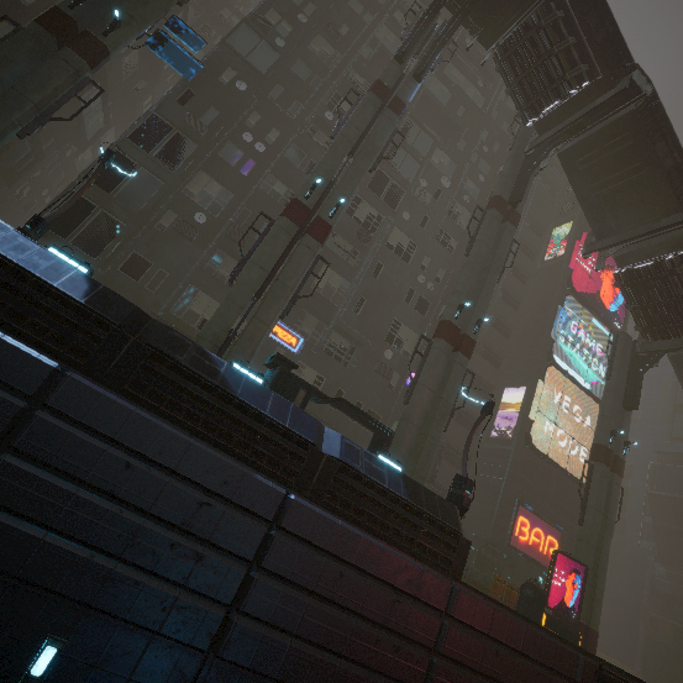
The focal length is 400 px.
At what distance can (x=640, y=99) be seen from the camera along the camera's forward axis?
2009 cm

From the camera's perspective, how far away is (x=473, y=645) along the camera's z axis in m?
12.1

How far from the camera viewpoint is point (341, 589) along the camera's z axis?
1049 cm

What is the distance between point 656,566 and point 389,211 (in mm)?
48311

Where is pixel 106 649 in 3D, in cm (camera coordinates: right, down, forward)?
(-478, 623, 819)

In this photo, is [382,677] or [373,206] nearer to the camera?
[382,677]

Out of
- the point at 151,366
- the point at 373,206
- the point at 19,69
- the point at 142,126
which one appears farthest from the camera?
the point at 373,206

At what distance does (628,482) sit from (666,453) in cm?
662

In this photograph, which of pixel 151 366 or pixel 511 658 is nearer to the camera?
pixel 151 366

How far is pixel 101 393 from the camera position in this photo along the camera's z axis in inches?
336

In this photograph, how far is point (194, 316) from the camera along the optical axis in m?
20.6

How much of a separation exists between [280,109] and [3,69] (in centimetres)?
1551

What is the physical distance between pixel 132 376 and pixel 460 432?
2594 cm

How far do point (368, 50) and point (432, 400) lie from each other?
27.6 metres

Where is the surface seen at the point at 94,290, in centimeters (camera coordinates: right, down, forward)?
(-617, -127, 956)

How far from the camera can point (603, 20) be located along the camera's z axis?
18.9 meters

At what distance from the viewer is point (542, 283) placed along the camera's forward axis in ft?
118

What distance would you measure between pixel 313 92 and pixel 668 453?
2134 inches

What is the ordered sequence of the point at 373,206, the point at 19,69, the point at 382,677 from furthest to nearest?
the point at 373,206
the point at 19,69
the point at 382,677

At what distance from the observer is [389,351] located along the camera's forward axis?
85.0 ft

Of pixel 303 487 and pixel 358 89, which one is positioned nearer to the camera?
pixel 303 487

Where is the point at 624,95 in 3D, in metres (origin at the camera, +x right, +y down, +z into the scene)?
(14.58, -12.73, 20.36)

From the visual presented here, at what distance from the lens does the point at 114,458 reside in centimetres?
849
